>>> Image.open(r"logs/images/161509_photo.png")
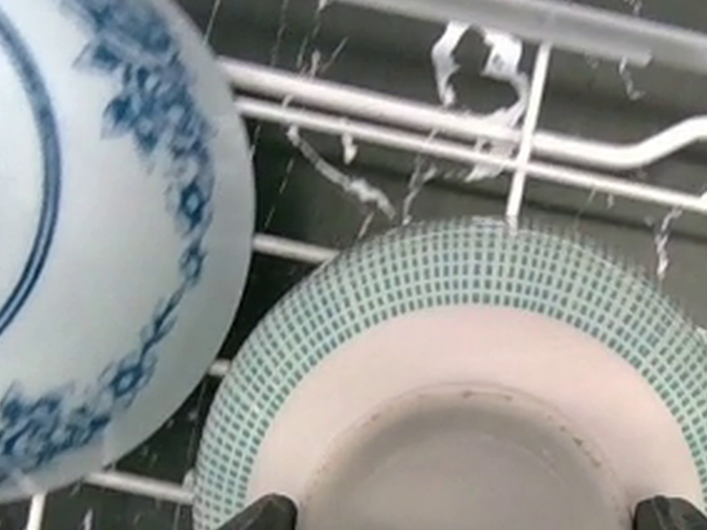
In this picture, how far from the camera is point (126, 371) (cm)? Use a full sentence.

Relative to the camera, point (126, 371) sits at a depth of 18.4 cm.

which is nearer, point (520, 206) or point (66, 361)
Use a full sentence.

Between point (520, 206) and point (66, 361), the one more in the foreground is point (66, 361).

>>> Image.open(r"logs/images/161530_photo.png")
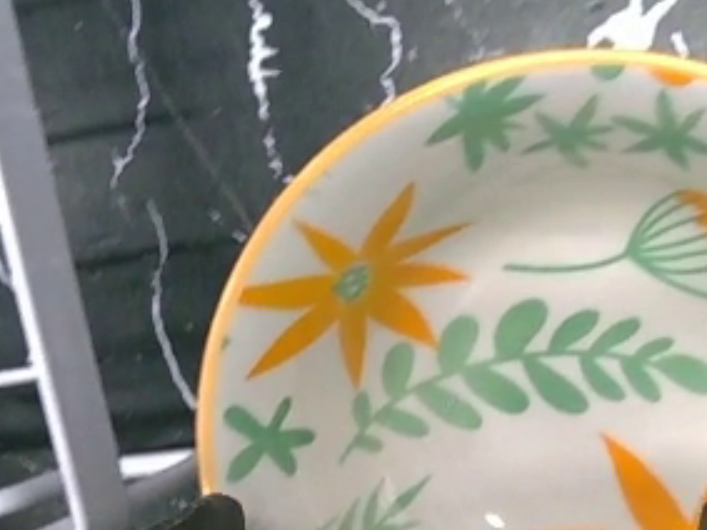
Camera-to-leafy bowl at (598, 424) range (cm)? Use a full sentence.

From the look of it, the leafy bowl at (598, 424) is 18.0 cm from the camera.

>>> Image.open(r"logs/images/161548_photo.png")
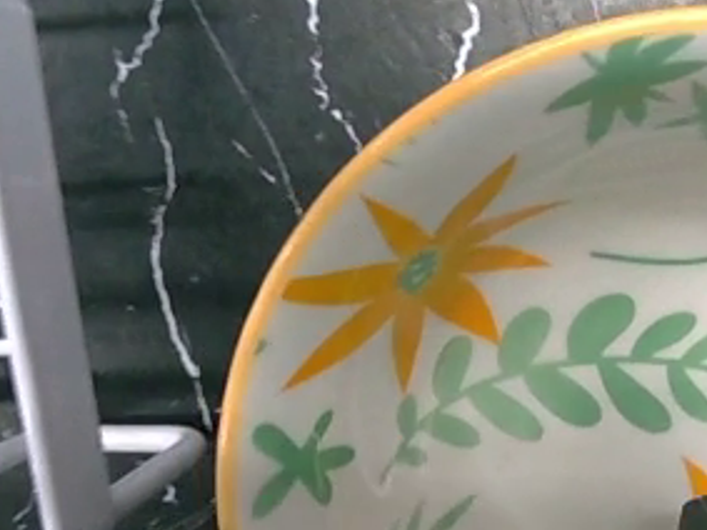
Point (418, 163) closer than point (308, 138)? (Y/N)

Y

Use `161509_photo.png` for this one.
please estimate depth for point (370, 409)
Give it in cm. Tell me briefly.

The photo places point (370, 409) at a depth of 15.1 cm.

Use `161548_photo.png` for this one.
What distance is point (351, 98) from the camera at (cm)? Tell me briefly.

Measured from the camera, point (351, 98) is 16.9 cm away.

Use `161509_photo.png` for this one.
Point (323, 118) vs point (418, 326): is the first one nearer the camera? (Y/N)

N

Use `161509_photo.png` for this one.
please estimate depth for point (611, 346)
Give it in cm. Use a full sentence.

From the look of it, point (611, 346) is 15.5 cm from the camera.

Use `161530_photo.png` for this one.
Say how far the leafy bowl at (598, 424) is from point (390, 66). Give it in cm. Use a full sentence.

Between the leafy bowl at (598, 424) and point (390, 66), the distance is 8.1 cm.

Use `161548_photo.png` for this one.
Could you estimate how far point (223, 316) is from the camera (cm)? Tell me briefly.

Point (223, 316) is at a depth of 17.9 cm.

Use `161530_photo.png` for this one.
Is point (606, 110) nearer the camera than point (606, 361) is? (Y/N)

Y

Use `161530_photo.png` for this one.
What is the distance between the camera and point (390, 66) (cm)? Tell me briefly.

Point (390, 66) has a depth from the camera of 20.2 cm.

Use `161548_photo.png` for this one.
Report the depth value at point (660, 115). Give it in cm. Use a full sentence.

The estimated depth of point (660, 115) from the camera is 12.3 cm.

